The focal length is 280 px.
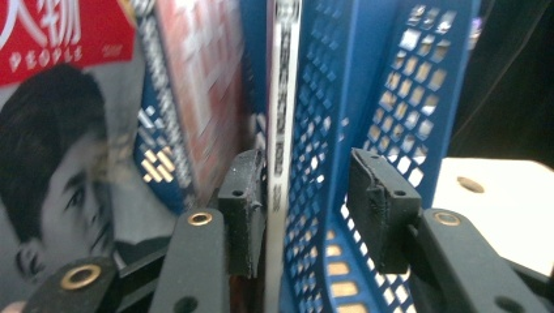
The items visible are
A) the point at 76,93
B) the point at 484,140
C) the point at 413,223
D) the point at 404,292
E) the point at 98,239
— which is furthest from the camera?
the point at 484,140

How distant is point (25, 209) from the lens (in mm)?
131

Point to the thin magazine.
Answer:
(284, 131)

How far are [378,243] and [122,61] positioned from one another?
0.221 metres

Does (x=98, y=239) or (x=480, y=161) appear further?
(x=480, y=161)

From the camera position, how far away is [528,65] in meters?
1.245

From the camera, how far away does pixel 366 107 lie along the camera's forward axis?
297 millimetres

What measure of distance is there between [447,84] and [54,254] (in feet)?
0.867

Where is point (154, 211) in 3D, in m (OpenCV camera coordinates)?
(-0.122, 0.055, 0.280)

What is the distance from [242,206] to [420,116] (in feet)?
0.653

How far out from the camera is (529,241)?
0.390 meters

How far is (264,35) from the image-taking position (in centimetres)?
24.0

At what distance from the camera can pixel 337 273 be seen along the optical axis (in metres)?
0.301

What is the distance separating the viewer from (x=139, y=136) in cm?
27.1

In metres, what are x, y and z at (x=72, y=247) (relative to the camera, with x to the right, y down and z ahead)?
(-0.123, 0.054, 0.168)

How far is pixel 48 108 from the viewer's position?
0.145 m

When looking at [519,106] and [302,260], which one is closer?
[302,260]

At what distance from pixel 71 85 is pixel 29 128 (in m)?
0.040
